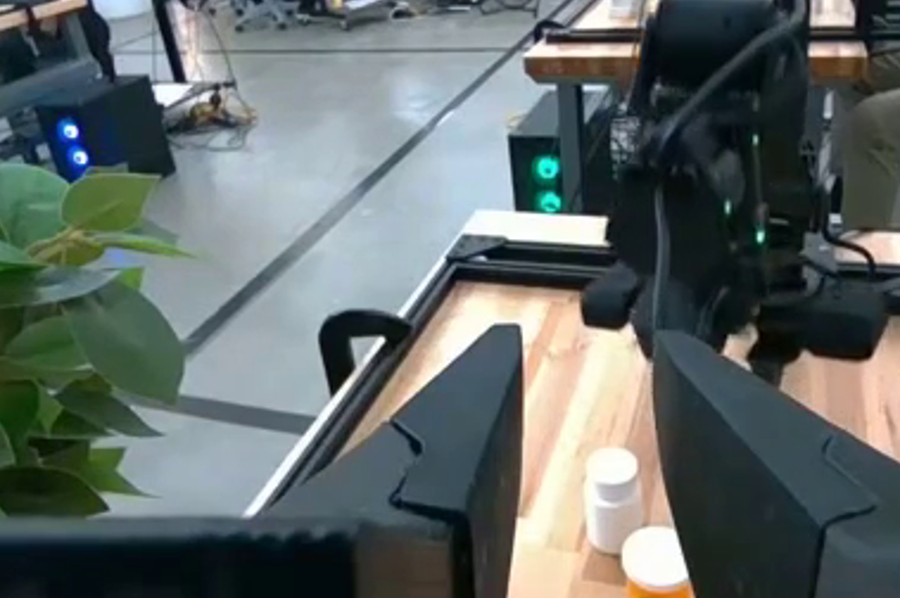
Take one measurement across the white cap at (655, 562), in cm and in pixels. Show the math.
Physical size ≈ 3.9 cm
Opposite edges: (655, 527), (655, 589)
Size in the image = 589 - 527 = 62 px
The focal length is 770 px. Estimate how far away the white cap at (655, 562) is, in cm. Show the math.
Depth = focal length · physical size / size in the image = 770 · 3.9 / 62 = 48.4 cm
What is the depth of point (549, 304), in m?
0.86
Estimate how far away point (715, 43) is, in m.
0.41
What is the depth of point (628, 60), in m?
1.81
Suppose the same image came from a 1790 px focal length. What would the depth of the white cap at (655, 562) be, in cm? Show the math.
Depth = focal length · physical size / size in the image = 1790 · 3.9 / 62 = 112.6 cm
